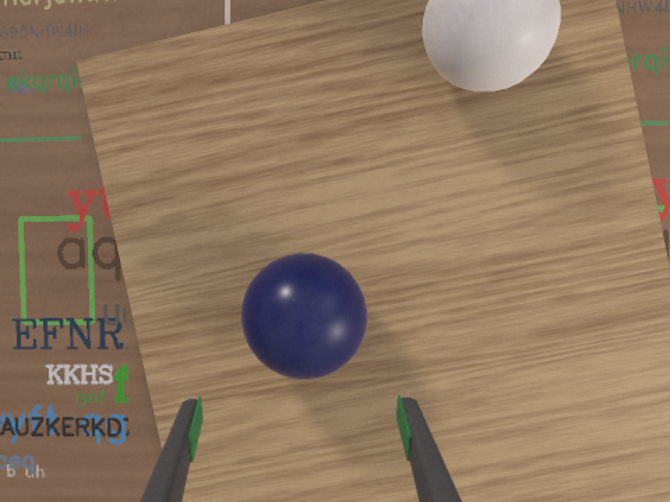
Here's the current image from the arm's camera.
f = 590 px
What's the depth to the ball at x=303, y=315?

That's 23.8 cm.

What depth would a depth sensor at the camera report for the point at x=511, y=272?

Depth: 29.3 cm.

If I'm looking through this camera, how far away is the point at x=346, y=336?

Around 24.6 cm.

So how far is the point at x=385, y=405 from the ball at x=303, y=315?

Best guess: 8.6 cm.

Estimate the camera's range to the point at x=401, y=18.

Close to 28.9 cm.

